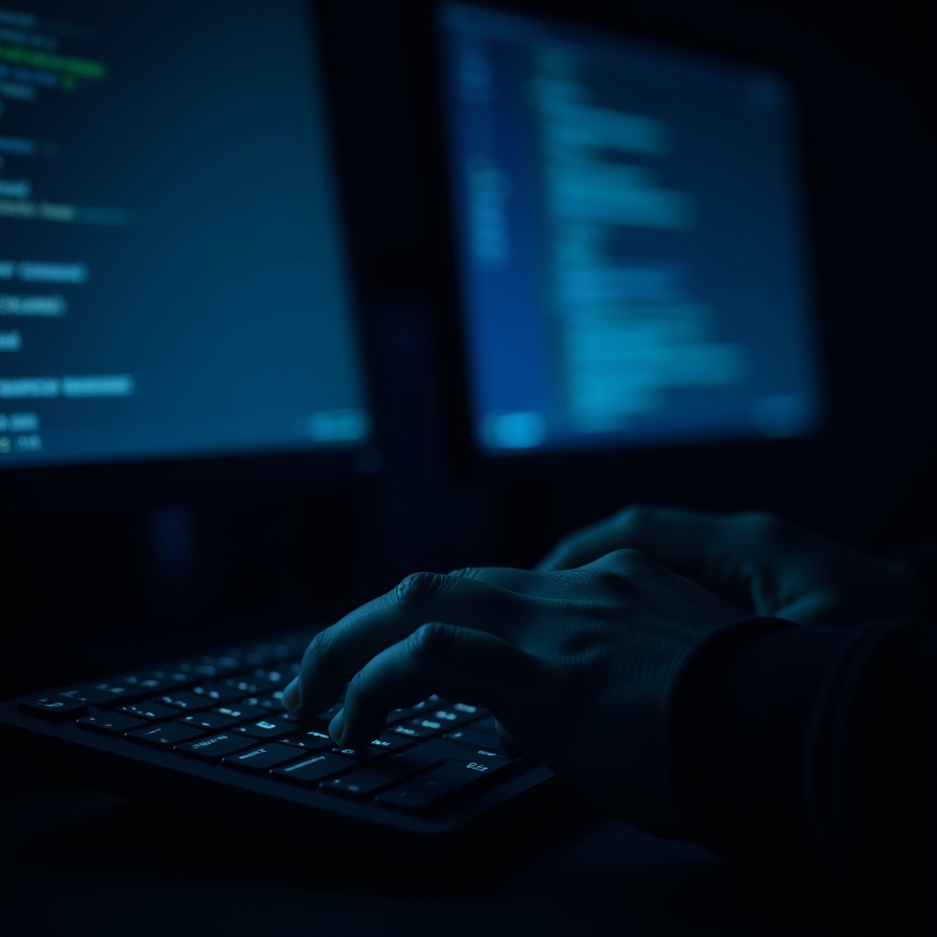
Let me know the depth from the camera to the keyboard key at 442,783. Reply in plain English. 346 millimeters from the camera.
